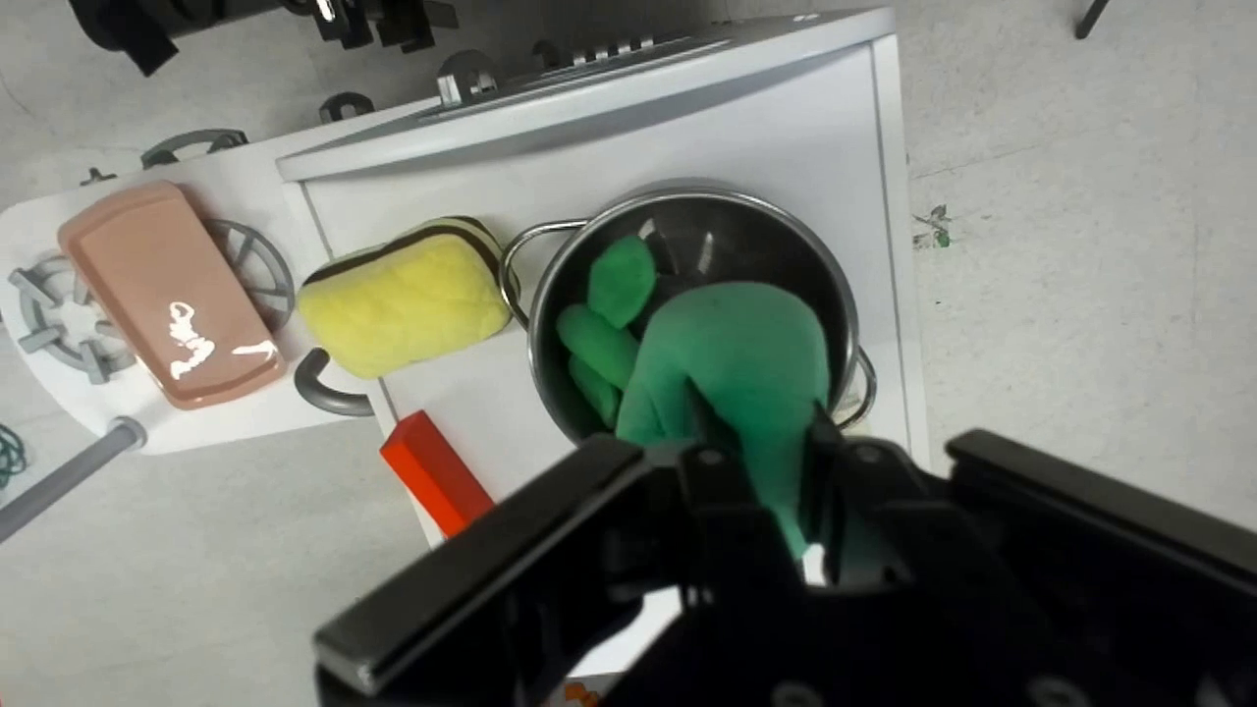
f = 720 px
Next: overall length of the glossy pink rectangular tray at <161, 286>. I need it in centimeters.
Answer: Best guess, 22.8cm.
